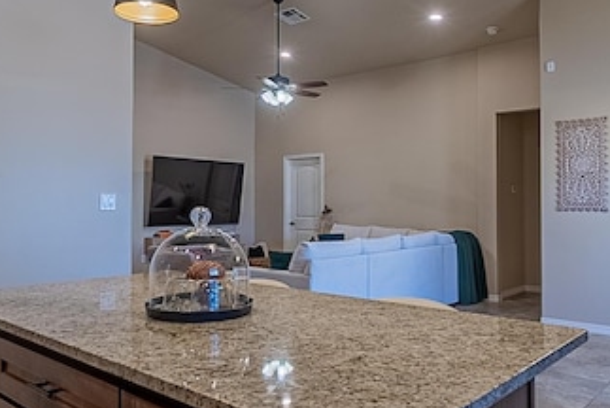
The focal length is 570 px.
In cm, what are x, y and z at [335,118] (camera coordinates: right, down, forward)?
(46, -135, 891)

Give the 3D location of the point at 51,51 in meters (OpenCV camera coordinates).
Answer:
(-1.69, -1.02, 3.74)

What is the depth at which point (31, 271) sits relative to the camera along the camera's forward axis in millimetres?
3673

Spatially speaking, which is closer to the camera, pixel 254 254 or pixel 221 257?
pixel 221 257

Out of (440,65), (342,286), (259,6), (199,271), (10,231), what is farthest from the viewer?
(440,65)

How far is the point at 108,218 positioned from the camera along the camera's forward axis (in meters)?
4.07

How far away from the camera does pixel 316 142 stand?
911cm

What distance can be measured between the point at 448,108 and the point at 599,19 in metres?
2.47

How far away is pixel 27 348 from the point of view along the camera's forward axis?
5.26 ft

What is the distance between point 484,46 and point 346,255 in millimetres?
3644

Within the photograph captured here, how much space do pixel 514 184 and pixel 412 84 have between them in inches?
76.2

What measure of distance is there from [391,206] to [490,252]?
5.15ft

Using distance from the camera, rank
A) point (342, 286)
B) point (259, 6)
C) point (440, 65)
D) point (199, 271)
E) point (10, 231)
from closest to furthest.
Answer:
point (199, 271)
point (10, 231)
point (342, 286)
point (259, 6)
point (440, 65)

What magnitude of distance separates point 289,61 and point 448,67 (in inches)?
87.5

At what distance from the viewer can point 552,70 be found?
5666 millimetres

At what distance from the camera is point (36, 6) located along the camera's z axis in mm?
3670

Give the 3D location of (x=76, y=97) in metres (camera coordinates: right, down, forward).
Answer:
(-1.58, -0.74, 3.88)

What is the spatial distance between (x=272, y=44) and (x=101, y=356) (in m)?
6.78

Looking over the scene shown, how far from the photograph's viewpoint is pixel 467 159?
7.44 meters

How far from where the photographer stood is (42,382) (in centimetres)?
152

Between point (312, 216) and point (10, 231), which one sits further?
point (312, 216)

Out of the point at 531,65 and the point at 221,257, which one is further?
the point at 531,65

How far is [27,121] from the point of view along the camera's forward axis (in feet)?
12.0
